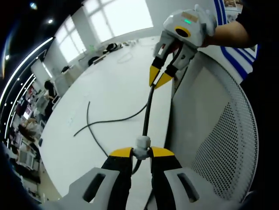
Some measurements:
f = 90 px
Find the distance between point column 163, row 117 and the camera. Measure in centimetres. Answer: I'd say 34.2 cm.
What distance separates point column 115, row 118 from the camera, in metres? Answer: I'd say 0.399 m.
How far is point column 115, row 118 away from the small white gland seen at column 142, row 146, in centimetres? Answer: My estimate is 31.0 cm.
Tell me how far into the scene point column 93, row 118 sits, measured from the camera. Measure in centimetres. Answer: It's roughly 43.7 cm from the lens.
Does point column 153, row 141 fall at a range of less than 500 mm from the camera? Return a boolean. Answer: true
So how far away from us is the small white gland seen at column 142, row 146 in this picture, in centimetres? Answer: The small white gland seen at column 142, row 146 sits about 11.0 cm away.
